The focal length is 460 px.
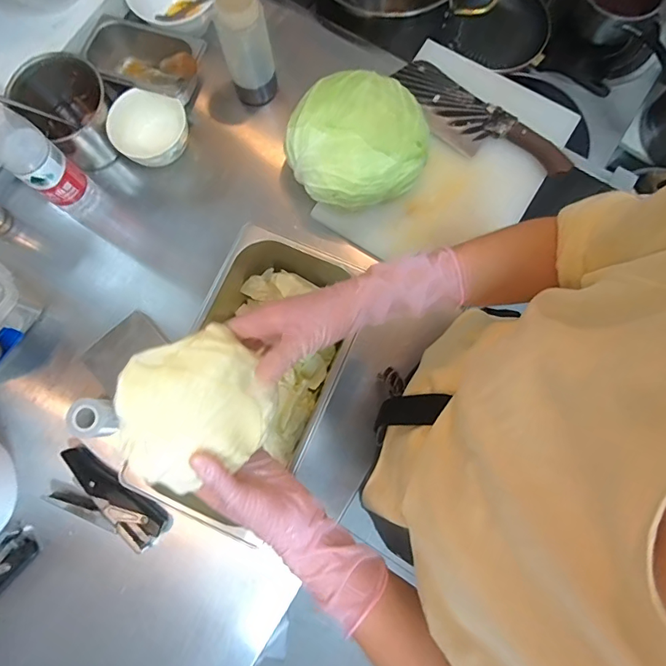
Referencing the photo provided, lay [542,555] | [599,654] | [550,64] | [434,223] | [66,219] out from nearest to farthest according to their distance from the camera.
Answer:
[599,654]
[542,555]
[434,223]
[66,219]
[550,64]

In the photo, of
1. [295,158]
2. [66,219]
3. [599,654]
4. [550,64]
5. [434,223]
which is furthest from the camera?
[550,64]

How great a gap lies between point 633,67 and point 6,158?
130.3 cm

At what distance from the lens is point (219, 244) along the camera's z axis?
2.951 ft

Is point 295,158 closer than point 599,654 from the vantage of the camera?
No

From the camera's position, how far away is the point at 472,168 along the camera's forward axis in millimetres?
677

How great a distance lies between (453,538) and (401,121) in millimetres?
518

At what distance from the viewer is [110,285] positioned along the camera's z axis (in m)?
0.848

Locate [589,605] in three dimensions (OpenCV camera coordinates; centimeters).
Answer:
(11.9, 12.6, 21.1)

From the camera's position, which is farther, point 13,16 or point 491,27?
point 491,27

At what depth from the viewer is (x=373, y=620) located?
0.375m

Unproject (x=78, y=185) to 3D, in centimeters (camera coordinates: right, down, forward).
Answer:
(-36.8, -21.3, 66.3)

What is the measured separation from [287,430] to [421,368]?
16.9 cm

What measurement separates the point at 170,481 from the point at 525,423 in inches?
10.81

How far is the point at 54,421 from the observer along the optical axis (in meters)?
0.717

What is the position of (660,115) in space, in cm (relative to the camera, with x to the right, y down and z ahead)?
(87.7, -58.2, 122.5)

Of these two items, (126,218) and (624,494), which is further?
(126,218)

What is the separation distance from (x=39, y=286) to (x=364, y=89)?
2.050 feet

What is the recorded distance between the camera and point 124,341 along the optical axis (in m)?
0.656

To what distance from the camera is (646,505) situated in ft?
0.685

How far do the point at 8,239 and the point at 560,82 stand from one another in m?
1.191

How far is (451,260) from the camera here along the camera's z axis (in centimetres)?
39.2

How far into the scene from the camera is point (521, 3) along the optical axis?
1070 millimetres
